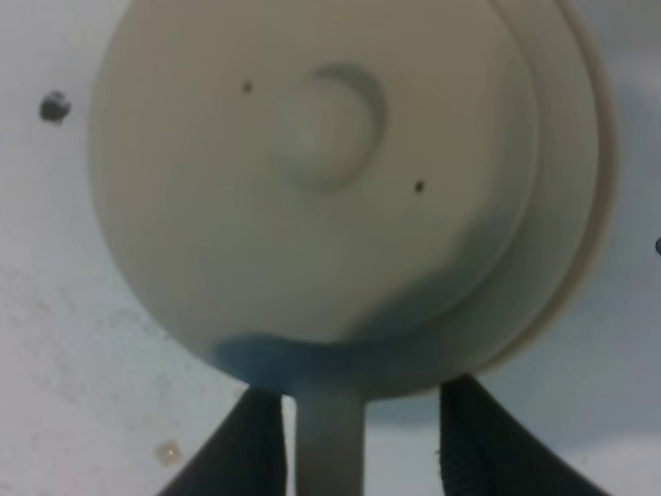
is the brown teapot at (310, 177) behind the surface at (81, 89) depth-wise
Reply YES or NO.
=> NO
Which is farther away in this picture, the surface at (41, 121) or the surface at (179, 301)?
=> The surface at (41, 121)
Work out how far the surface at (266, 301) is from the camera's viewpoint. In centimeters, please.
=> 11.4 cm
Would you say the surface at (43, 433) sits under 9.8 cm away from the camera? Reply YES or NO.
=> NO
What is the distance between the camera and the surface at (118, 142), in centimeters?
=> 12.0 cm
Tell me if the surface at (205, 286) is beyond 20 cm from the camera. Reply YES or NO.
=> NO
